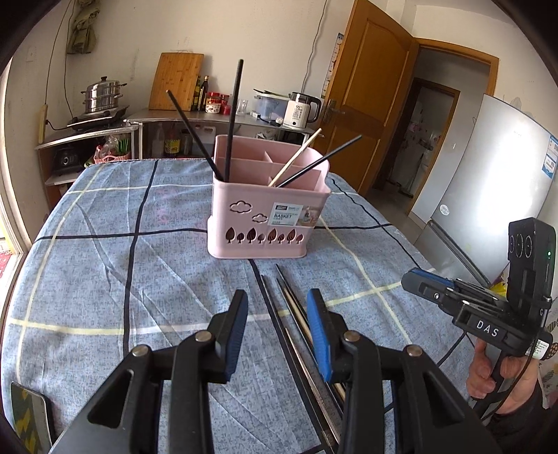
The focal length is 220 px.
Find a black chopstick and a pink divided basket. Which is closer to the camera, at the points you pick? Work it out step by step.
Black chopstick: at (310, 166), depth ≈ 21.7 cm
Pink divided basket: at (254, 219), depth ≈ 26.1 cm
Depths: 21.7 < 26.1
Answer: black chopstick
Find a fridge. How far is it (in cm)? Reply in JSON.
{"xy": [456, 246], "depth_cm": 76.0}
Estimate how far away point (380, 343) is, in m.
0.226
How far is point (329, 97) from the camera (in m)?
1.202
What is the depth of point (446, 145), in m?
1.891
